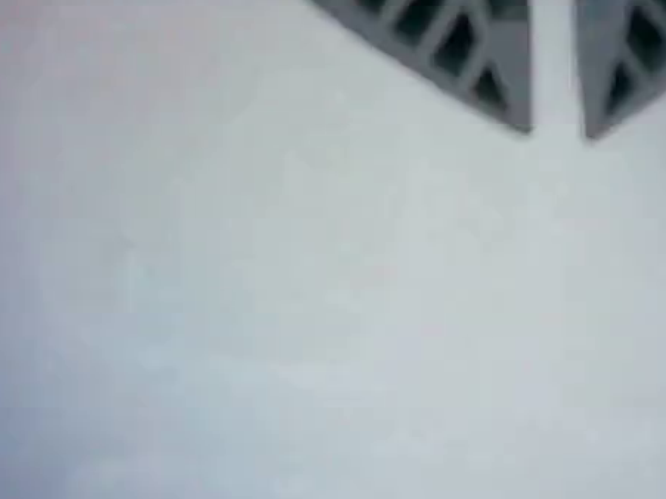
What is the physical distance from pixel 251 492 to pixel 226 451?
1.3 cm

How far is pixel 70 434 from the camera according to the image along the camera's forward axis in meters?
0.177

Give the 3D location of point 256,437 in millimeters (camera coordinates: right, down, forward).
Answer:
(-20, 50, 175)

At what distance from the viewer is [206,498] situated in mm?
167

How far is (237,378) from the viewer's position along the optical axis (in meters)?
0.184

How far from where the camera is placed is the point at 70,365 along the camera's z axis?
187mm

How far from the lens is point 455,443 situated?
0.173 meters

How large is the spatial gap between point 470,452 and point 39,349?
0.122 meters

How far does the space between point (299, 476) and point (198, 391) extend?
36mm

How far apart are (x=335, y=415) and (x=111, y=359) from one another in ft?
0.213

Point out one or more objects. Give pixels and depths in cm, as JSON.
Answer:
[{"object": "white paper", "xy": [322, 384], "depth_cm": 18.3}]

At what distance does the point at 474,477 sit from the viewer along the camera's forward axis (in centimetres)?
16.8

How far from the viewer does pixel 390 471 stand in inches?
6.68

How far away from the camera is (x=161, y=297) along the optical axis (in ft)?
0.650

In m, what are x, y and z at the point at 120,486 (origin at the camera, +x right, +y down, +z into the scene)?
(-0.054, 0.060, 0.170)
